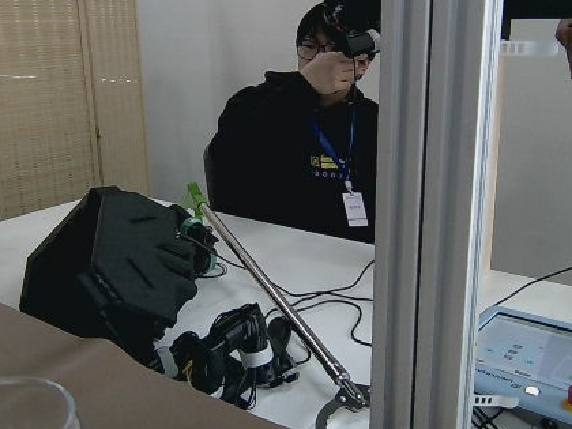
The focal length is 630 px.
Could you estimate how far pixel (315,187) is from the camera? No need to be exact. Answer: It's about 139 cm away.
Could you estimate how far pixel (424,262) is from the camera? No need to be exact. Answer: It's about 40 cm away.
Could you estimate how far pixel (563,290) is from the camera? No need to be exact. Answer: It's about 105 cm away.
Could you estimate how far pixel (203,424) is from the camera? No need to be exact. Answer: It's about 54 cm away.
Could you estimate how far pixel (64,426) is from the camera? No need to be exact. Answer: It's about 22 cm away.
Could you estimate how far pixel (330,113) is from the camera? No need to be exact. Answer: It's about 138 cm away.
